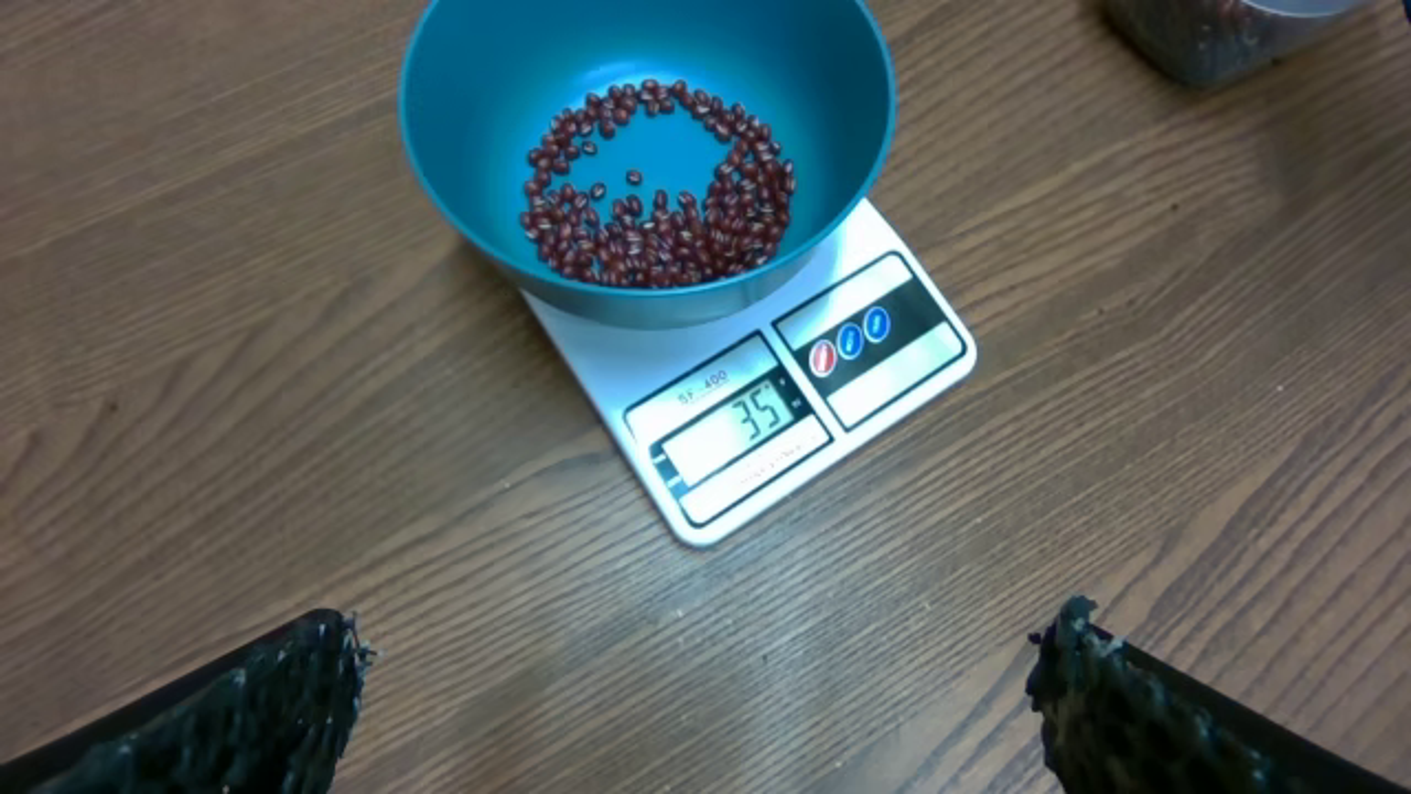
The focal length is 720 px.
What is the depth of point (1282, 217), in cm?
35.4
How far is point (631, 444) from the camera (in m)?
0.285
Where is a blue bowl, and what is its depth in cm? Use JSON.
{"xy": [512, 58], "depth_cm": 28.3}
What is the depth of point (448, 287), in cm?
32.8
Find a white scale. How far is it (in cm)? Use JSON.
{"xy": [741, 398], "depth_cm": 29.3}
